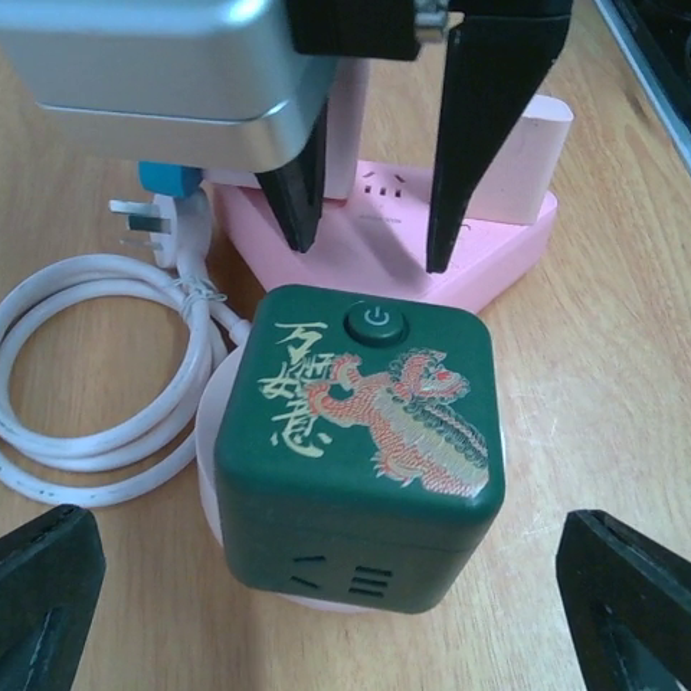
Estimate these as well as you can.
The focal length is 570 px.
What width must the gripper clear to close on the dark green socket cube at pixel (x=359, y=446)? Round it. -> About 0.06 meters across.
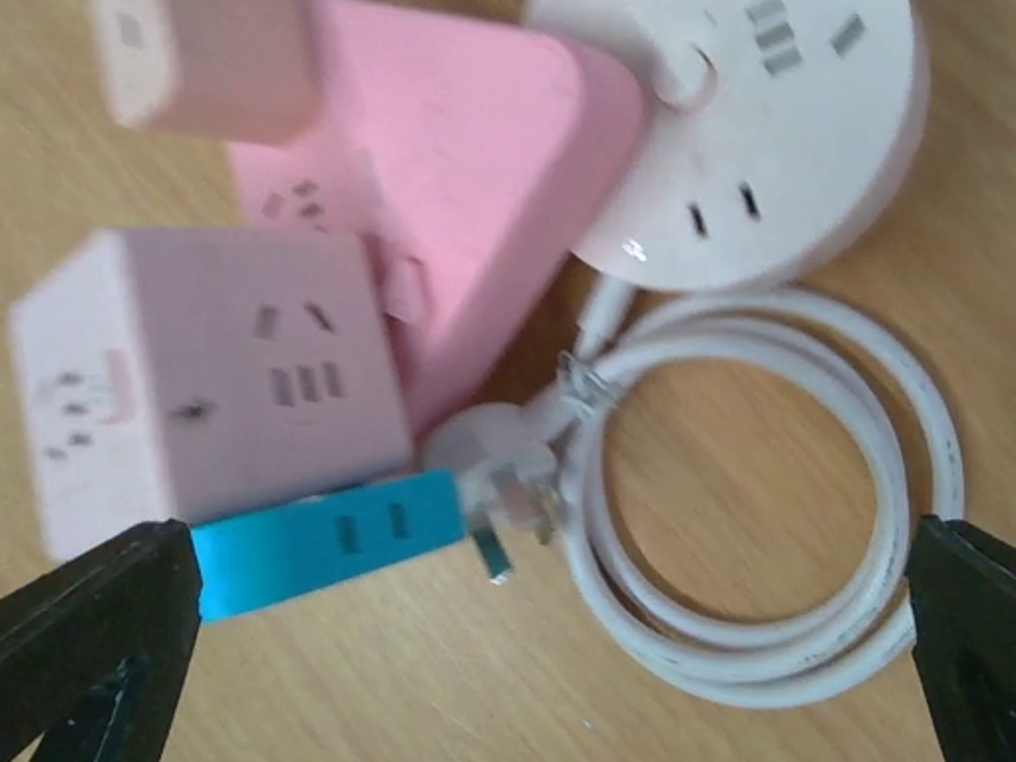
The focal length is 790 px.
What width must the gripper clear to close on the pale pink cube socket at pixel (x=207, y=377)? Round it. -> About 0.06 meters across.
